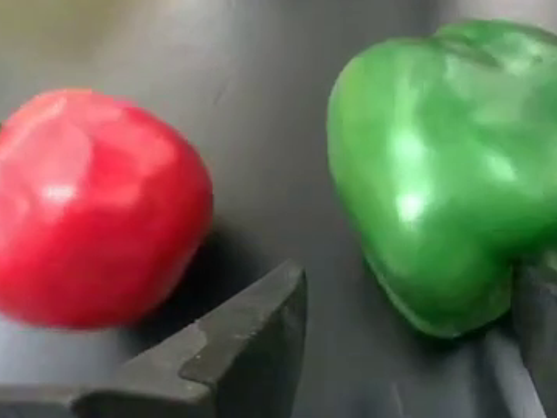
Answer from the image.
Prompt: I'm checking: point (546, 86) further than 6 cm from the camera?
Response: yes

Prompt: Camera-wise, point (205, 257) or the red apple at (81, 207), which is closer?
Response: the red apple at (81, 207)

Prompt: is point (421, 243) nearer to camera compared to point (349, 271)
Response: yes

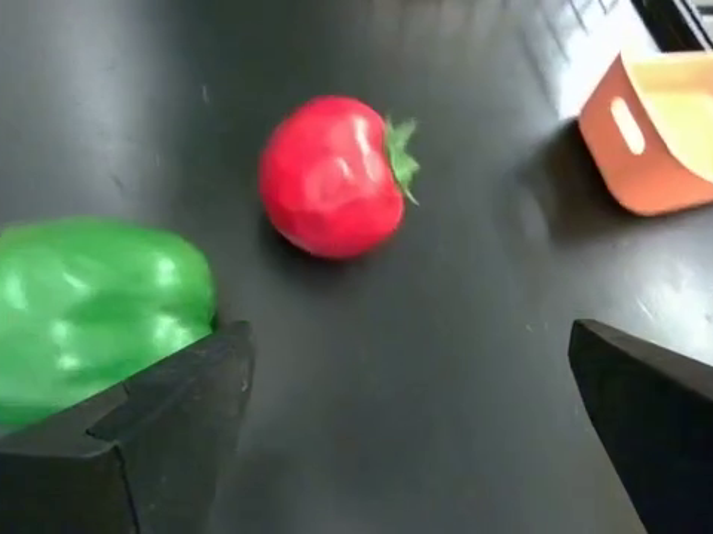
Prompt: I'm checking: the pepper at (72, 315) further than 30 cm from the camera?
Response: no

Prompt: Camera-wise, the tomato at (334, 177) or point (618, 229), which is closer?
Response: the tomato at (334, 177)

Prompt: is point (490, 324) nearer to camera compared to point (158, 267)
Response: no

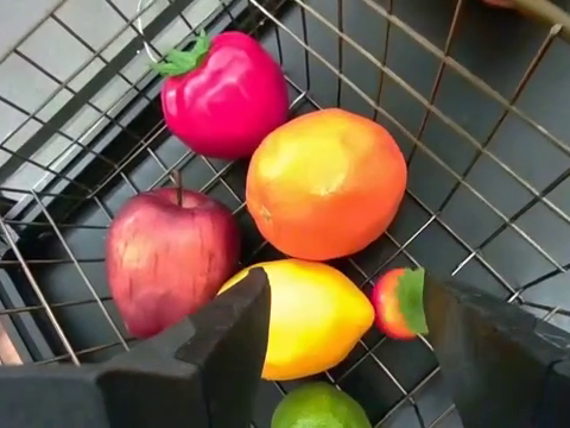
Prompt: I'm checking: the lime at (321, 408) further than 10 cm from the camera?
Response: yes

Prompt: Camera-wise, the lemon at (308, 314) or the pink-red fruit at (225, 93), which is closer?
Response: the lemon

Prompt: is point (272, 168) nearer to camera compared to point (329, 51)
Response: yes

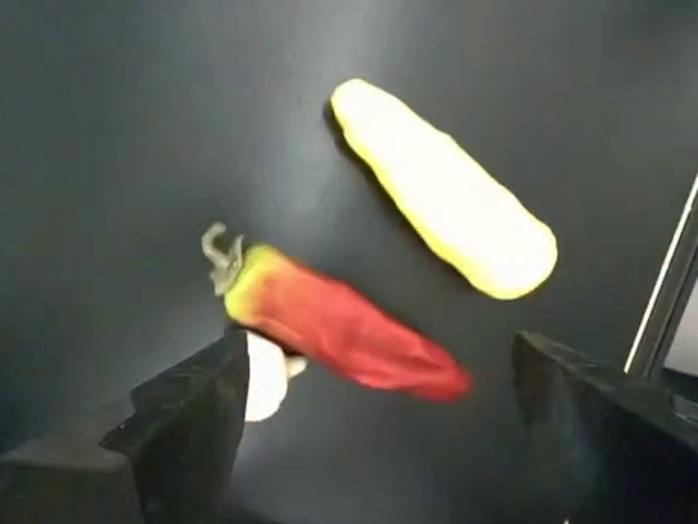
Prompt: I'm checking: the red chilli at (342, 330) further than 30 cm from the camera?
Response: no

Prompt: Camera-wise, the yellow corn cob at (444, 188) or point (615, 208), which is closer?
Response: the yellow corn cob at (444, 188)

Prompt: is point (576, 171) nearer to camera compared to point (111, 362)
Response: no

